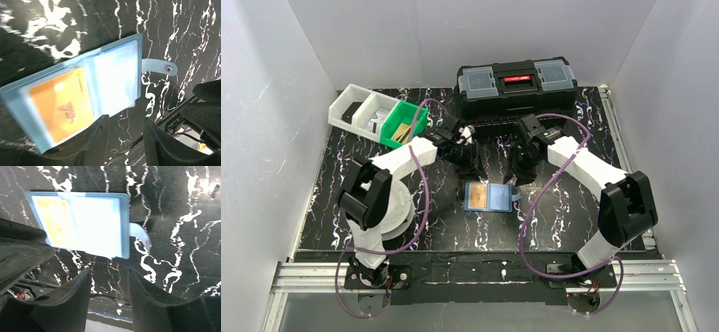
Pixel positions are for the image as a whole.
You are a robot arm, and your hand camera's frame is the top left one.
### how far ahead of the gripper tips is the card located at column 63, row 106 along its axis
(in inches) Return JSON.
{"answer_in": 1.2}

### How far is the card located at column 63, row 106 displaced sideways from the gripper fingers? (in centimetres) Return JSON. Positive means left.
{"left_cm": 6.6}

